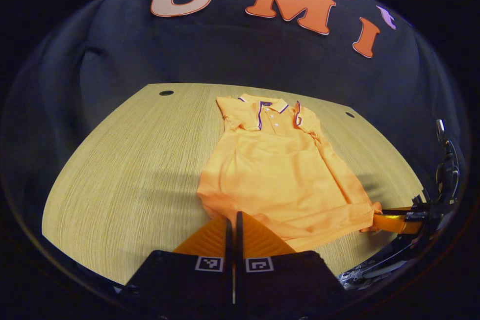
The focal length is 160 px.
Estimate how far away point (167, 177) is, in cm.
23.4
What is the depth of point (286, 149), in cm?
31.7
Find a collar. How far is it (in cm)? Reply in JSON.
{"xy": [276, 103], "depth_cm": 48.8}
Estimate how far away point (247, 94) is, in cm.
51.5
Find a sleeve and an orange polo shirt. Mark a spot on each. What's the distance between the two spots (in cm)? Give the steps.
Sleeve: pixel (241, 112), depth ≈ 41.2 cm
Orange polo shirt: pixel (276, 176), depth ≈ 26.0 cm
Offset across the image ≈ 17.4 cm
Depth offset = 41.2 − 26.0 = 15.2 cm
Straight-line distance = √(offset across the image² + depth offset²) = √(17.4² + 15.2²) = 23.1 cm
